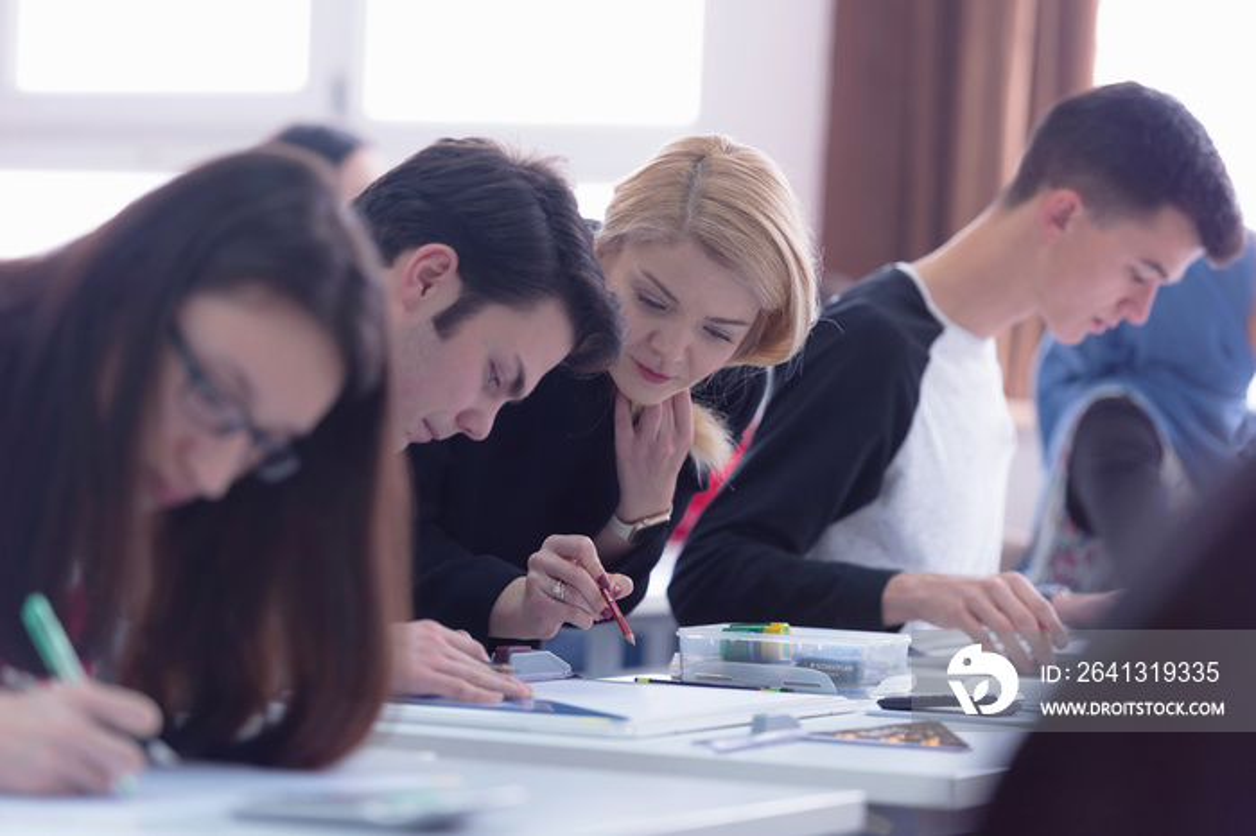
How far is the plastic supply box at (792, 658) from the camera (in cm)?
361.5
